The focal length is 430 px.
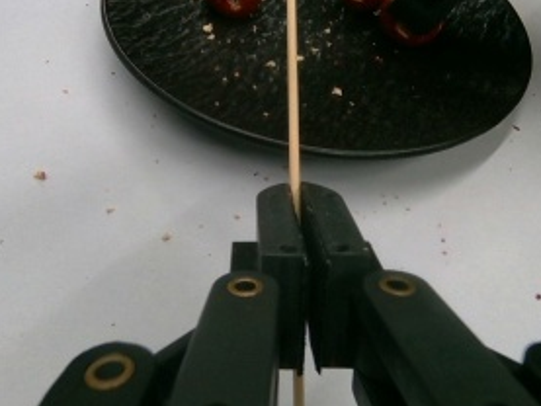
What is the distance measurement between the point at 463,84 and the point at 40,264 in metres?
0.189

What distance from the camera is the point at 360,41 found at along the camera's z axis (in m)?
0.215

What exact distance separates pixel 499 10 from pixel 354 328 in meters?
0.220

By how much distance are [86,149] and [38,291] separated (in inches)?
2.41

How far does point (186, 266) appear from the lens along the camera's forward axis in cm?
14.6

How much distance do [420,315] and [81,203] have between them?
13.0 cm

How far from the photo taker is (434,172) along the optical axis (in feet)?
0.601

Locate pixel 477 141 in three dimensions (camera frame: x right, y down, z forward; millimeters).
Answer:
(94, -28, 197)

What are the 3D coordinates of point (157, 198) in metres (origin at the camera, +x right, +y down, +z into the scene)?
(-0.043, -0.002, 0.160)

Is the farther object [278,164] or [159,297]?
[278,164]

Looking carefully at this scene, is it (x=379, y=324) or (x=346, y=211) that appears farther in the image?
(x=346, y=211)

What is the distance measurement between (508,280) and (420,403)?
126 mm

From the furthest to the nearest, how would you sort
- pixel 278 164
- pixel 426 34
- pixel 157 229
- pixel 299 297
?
pixel 426 34
pixel 278 164
pixel 157 229
pixel 299 297

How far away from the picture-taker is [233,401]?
49 mm

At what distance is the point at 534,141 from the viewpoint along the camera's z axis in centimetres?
20.2

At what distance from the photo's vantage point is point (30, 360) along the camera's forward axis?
0.123 metres

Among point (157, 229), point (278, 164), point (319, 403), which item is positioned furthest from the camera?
point (278, 164)

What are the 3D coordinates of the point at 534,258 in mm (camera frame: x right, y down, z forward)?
(100, 21, 165)

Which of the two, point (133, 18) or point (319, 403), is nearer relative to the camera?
point (319, 403)

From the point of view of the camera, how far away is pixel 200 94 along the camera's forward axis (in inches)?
6.50

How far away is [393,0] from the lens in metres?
0.201

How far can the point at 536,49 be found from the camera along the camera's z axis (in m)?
0.246

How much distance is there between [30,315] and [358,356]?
0.106 metres
